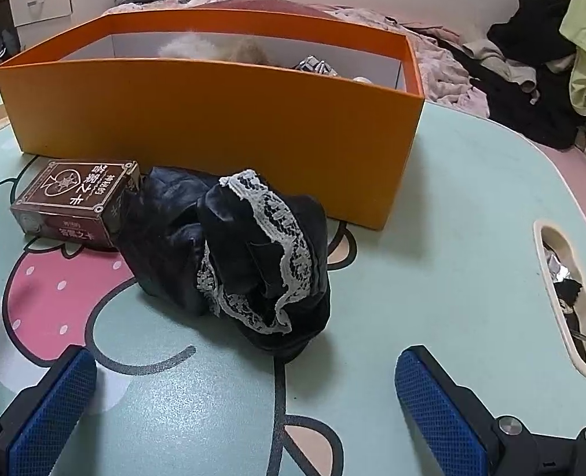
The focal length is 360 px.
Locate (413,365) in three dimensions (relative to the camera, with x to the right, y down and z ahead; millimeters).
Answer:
(38, 38, 100)

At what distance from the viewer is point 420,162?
21.4 cm

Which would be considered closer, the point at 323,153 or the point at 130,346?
the point at 130,346

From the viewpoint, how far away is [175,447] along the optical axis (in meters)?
0.090

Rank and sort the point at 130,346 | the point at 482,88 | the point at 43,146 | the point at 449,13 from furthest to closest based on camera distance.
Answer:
the point at 449,13 > the point at 482,88 > the point at 43,146 > the point at 130,346

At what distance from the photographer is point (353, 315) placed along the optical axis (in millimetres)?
132

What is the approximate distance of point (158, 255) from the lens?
107 mm

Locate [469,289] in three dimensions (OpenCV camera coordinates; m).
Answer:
(0.080, 0.022, 0.146)

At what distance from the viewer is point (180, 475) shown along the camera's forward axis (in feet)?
0.277

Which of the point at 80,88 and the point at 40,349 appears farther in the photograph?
the point at 80,88

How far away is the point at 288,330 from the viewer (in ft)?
0.339

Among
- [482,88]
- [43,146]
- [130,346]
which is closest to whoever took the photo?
[130,346]

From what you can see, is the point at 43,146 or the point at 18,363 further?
the point at 43,146

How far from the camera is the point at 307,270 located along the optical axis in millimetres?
83

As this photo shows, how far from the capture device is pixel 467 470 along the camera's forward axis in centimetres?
6.3

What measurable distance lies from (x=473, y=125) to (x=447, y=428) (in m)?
0.270

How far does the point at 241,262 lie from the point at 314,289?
20mm

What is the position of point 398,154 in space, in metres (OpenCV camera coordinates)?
(0.043, -0.033, 0.136)

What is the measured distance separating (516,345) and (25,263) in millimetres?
222

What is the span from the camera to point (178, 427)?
0.095 meters

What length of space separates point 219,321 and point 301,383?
0.037 m

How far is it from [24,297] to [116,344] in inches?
2.07

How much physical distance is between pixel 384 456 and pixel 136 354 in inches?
3.54
